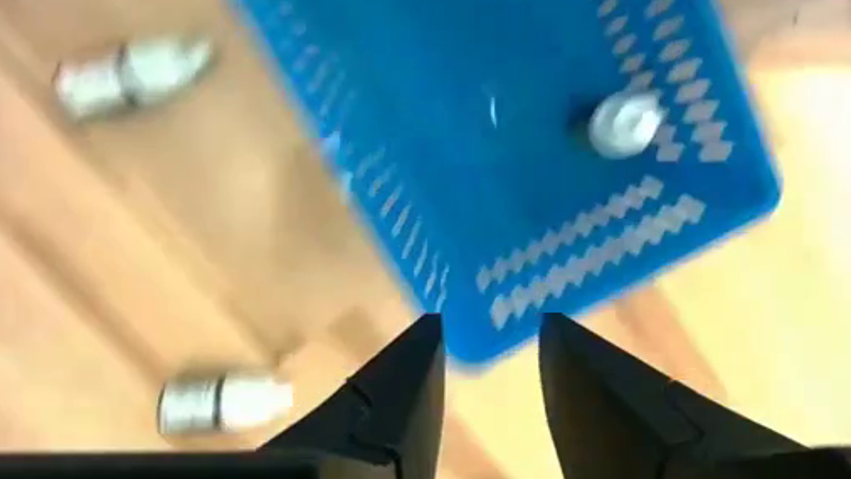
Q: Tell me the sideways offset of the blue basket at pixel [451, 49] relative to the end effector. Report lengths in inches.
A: 0.4 in to the left
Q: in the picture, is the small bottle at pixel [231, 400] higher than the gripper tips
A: No
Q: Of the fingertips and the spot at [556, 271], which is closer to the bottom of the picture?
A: The fingertips
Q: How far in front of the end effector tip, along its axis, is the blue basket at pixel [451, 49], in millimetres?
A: About 114 mm
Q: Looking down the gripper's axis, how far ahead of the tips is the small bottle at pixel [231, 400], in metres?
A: About 0.076 m
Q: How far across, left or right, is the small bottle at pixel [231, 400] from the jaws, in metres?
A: 0.094 m to the left
